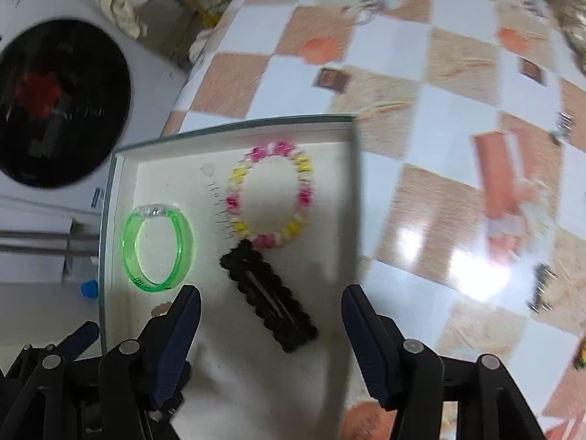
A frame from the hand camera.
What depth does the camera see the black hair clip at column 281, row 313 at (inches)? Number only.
7.0
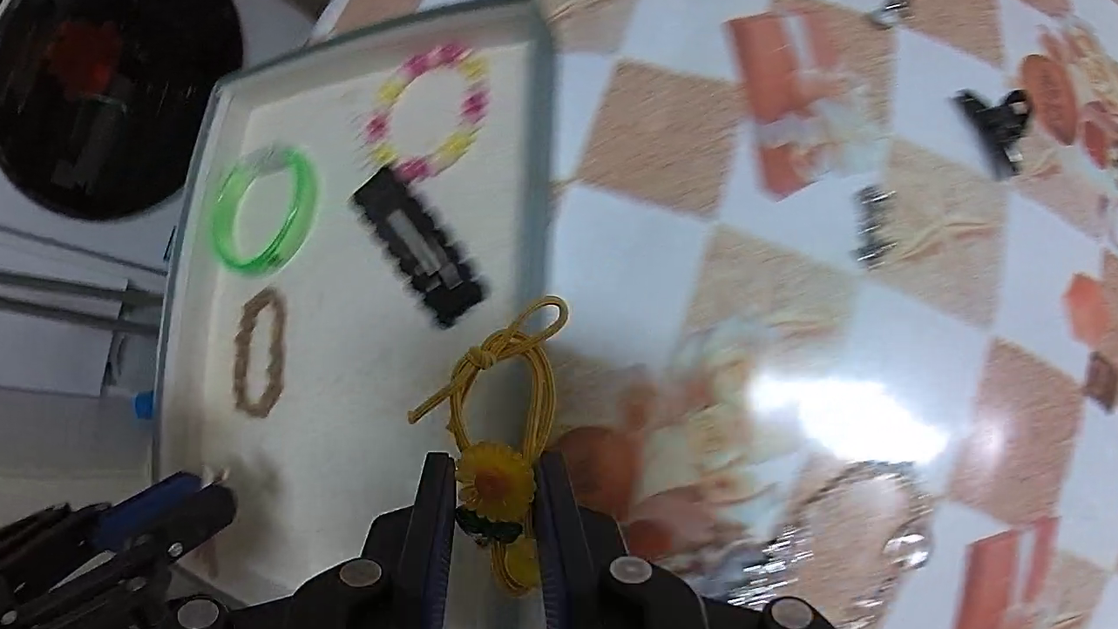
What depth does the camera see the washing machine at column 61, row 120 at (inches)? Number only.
22.5
